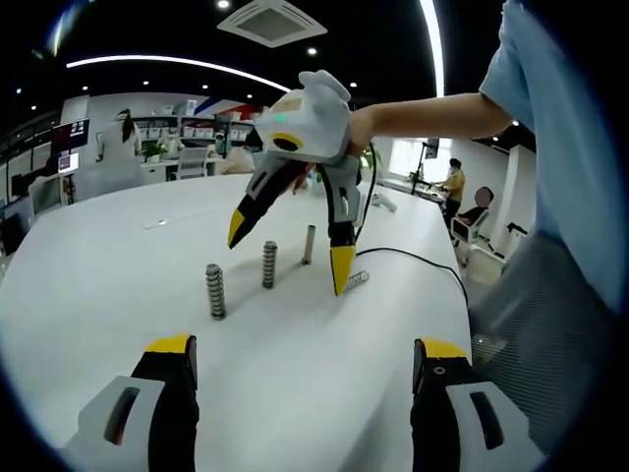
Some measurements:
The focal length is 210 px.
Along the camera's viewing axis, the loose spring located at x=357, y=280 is 27.2 cm out.
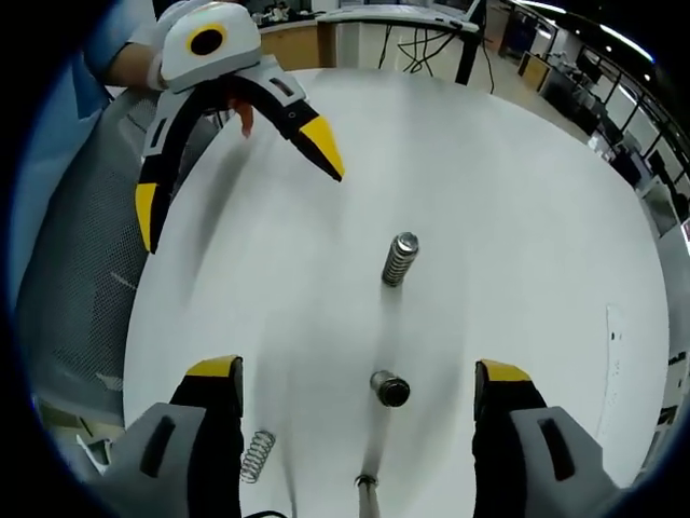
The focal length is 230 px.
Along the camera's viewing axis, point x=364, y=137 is 23.5 cm out.
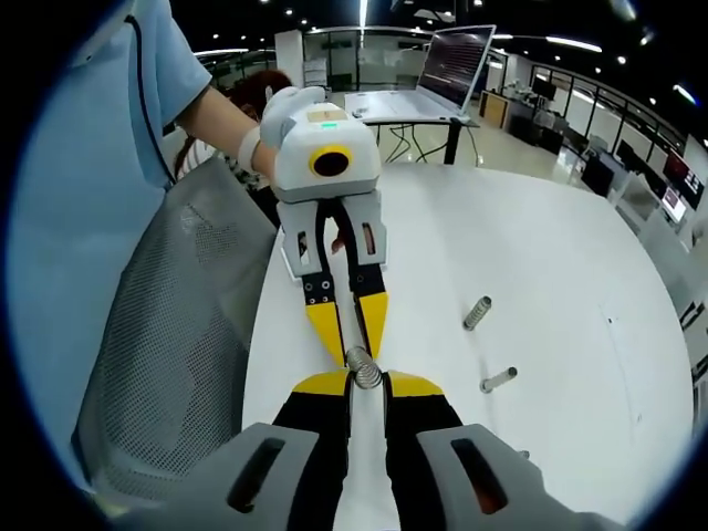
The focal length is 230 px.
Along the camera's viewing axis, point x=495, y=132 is 324.6 cm out.
